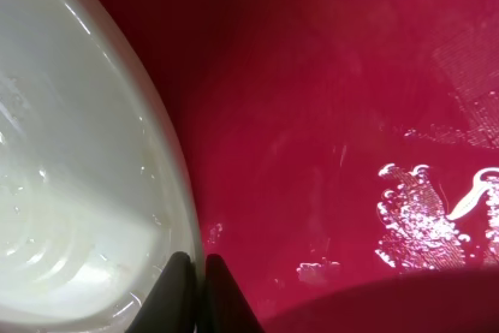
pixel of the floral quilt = No floral quilt visible
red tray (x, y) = (488, 191)
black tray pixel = Not in the image
